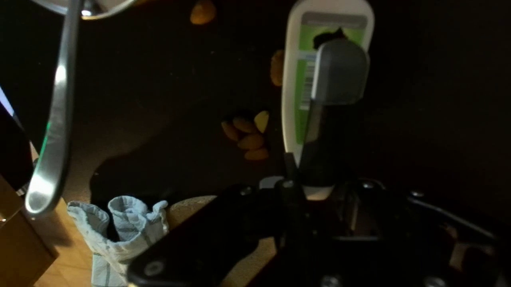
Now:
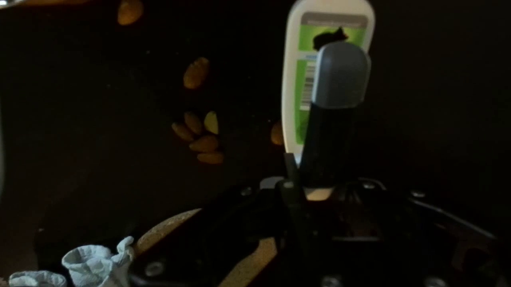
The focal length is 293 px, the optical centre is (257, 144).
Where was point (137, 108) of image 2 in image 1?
[192, 100]
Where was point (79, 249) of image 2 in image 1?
[123, 198]
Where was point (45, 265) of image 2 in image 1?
[96, 201]
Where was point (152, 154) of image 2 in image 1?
[197, 141]
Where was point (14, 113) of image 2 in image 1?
[90, 79]
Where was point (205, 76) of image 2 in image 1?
[261, 87]
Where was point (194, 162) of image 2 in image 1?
[233, 157]
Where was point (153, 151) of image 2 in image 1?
[199, 139]
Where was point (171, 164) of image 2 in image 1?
[212, 154]
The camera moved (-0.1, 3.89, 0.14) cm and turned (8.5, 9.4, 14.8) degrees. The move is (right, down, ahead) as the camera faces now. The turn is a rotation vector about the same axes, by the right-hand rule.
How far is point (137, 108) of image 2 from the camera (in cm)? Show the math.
Same point in image 1: (192, 100)
Lens distortion: small
With the camera's turn undone = (192, 100) rotated by (-8.5, -9.4, -14.8) degrees = (136, 167)
Parallax in y = 167 − 108 = 59 px
Pixels from centre = 167 − 144 = 23 px
Depth = (focal length × move down − pixels from centre × move ahead) / parallax = (293 × 3.89 − 23 × 0.14) / 59 = (1139.77 − 3.22) / 59 = 1136.55 / 59 = 19.3 cm
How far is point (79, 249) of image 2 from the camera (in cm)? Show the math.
Same point in image 1: (123, 198)
Lens distortion: small
With the camera's turn undone = (123, 198) rotated by (-8.5, -9.4, -14.8) degrees = (79, 296)
Parallax in y = 296 − 249 = 47 px
Pixels from centre = 296 − 144 = 152 px
Depth = (focal length × move down − pixels from centre × move ahead) / parallax = (293 × 3.89 − 152 × 0.14) / 47 = (1139.77 − 21.28) / 47 = 1118.49 / 47 = 23.8 cm
